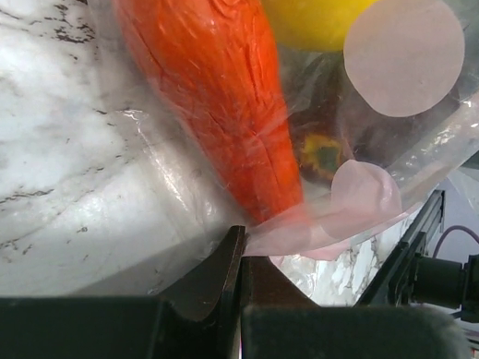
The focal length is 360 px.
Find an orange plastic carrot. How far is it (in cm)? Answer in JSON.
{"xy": [197, 36], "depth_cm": 8.7}
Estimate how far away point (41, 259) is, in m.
0.087
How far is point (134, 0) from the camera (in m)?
0.085
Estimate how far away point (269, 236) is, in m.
0.132
